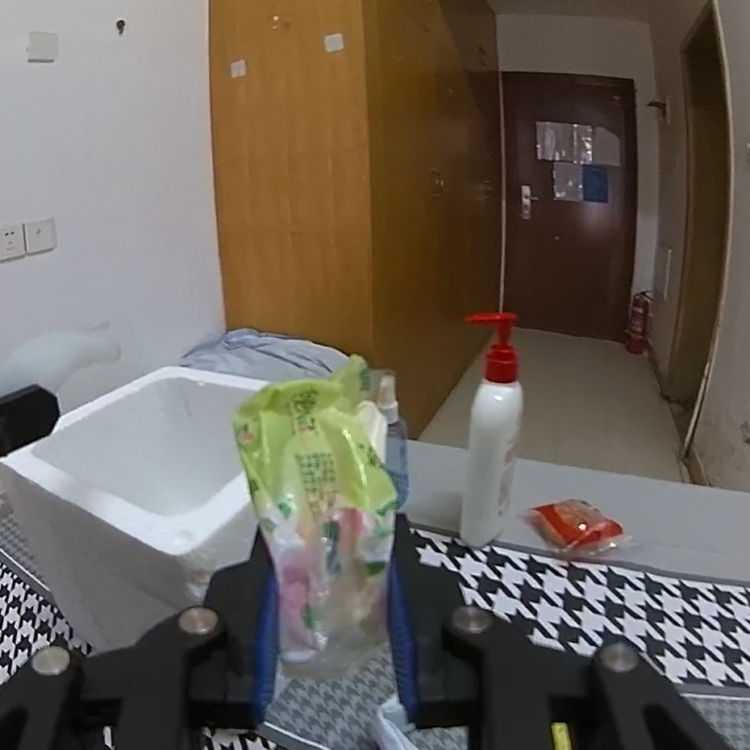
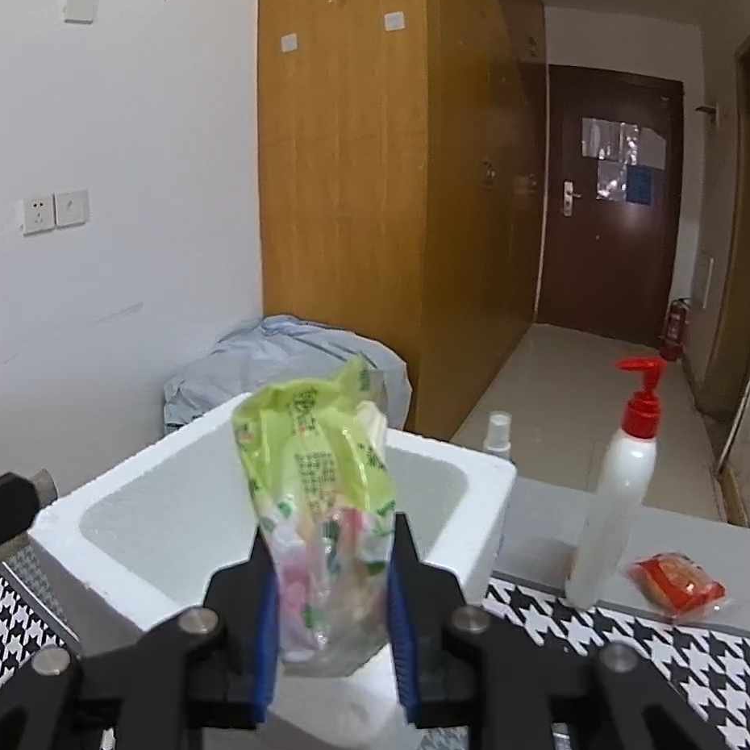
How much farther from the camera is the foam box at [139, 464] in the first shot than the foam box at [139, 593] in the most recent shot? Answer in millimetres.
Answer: 199 mm
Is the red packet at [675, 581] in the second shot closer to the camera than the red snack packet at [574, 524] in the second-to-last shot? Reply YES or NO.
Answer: YES
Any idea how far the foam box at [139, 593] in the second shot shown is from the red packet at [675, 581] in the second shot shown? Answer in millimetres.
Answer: About 399 mm
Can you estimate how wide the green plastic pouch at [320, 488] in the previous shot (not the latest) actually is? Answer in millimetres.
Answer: About 31 mm
